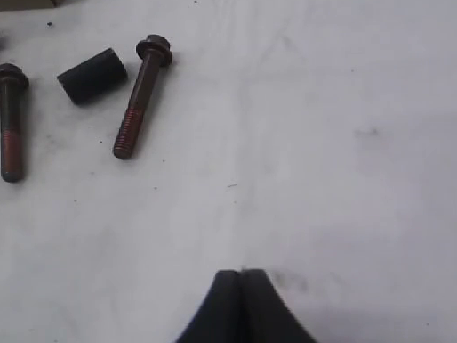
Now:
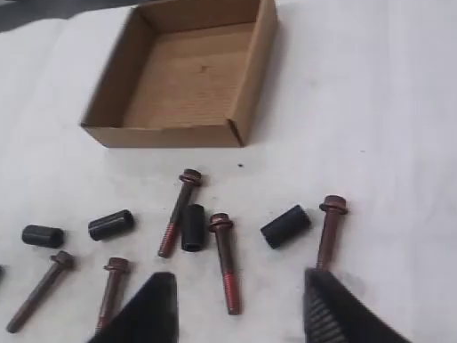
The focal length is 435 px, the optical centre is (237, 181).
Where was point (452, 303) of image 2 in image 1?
[282, 142]
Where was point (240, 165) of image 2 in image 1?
[49, 23]
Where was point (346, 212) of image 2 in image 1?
[170, 61]
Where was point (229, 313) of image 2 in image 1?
[5, 179]
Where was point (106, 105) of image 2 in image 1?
out of view
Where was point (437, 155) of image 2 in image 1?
[277, 2]
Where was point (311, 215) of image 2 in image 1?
[128, 67]
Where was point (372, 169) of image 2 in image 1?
[205, 20]
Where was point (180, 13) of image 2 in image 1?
out of view
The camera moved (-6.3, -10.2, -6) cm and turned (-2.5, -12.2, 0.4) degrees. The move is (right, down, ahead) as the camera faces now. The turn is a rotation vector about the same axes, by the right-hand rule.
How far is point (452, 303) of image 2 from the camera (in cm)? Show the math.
Same point in image 1: (282, 142)
Lens distortion: small
With the camera's turn undone = (282, 142) rotated by (2.5, 12.2, -0.4) degrees = (379, 120)
Disparity in y = 120 - 303 = -183 px
Pixels from centre = 120 - 181 = -61 px
Depth = (focal length * move down - pixels from centre * move ahead) / disparity = (435 * (-10.2) - (-61) * (-6)) / (-183) = (-4437 - 366) / (-183) = -4803 / (-183) = 26.2 cm
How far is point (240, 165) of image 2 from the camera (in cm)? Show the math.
Same point in image 1: (49, 23)
Lens distortion: small
With the camera's turn undone = (49, 23) rotated by (2.5, 12.2, -0.4) degrees = (148, 13)
Disparity in y = 13 - 165 = -152 px
Pixels from centre = 13 - 181 = -168 px
Depth = (focal length * move down - pixels from centre * move ahead) / disparity = (435 * (-10.2) - (-168) * (-6)) / (-152) = (-4437 - 1008) / (-152) = -5445 / (-152) = 35.8 cm
